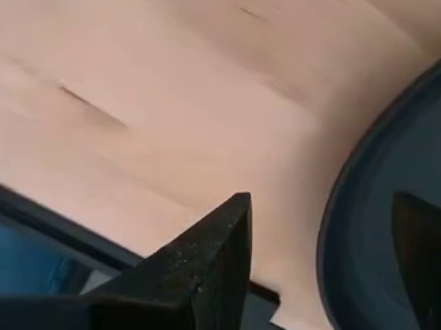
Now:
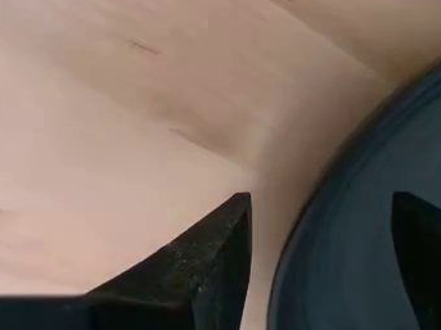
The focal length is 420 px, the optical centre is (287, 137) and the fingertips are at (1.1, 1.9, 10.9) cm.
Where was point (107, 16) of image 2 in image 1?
out of view
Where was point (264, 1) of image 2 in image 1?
out of view
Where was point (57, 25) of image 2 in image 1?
out of view
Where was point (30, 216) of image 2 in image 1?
[149, 136]
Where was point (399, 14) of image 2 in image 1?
out of view
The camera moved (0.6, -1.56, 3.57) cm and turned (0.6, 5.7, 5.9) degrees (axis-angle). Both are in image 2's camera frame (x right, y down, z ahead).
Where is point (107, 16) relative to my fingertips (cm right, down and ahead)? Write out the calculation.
Same point in image 1: out of view, so can't triangulate
Depth by eye ≈ 10.2 cm
Right of the camera = (x − centre x) × depth ÷ focal length = (107 − 287) × 10.2 ÷ 420 = -4.4 cm
Down from the camera = (y − centre y) × depth ÷ focal length = (16 − 137) × 10.2 ÷ 420 = -2.9 cm
From the fingertips = (right, down, depth) − fingertips = (-4.4, -2.9, 10.2) − (1.1, 1.9, 10.9) = (-5.5, -4.8, -0.7) cm
Would closing now pinch that exact spot? no
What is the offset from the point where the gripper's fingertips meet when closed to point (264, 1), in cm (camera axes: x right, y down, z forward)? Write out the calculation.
Same point in image 1: out of view, so can't triangulate
Depth by eye ≈ 10.6 cm
Right of the camera = (x − centre x) × depth ÷ focal length = (264 − 287) × 10.6 ÷ 420 = -0.6 cm
Down from the camera = (y − centre y) × depth ÷ focal length = (1 − 137) × 10.6 ÷ 420 = -3.4 cm
From the fingertips = (right, down, depth) − fingertips = (-0.6, -3.4, 10.6) − (1.1, 1.9, 10.9) = (-1.7, -5.3, -0.3) cm
Would closing now pinch that exact spot? no
